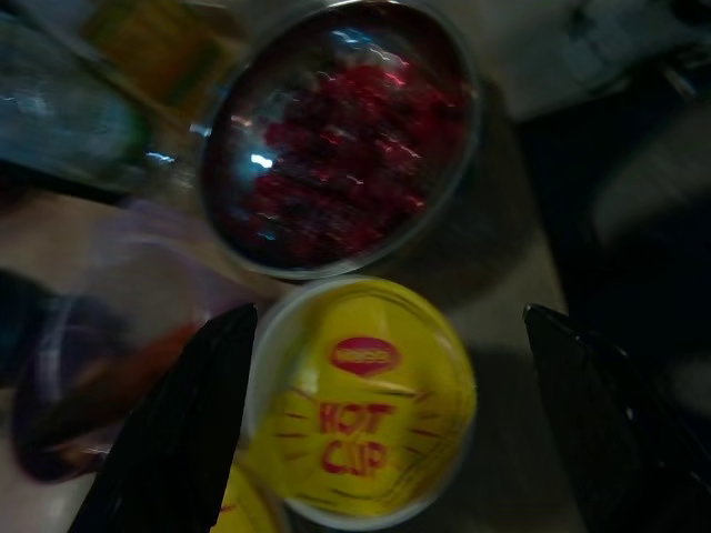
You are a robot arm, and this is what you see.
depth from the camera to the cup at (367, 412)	185 mm
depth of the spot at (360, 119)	265 mm
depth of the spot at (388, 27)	249 mm
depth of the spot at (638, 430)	67 mm
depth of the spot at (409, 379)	182 mm
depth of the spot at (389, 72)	263 mm
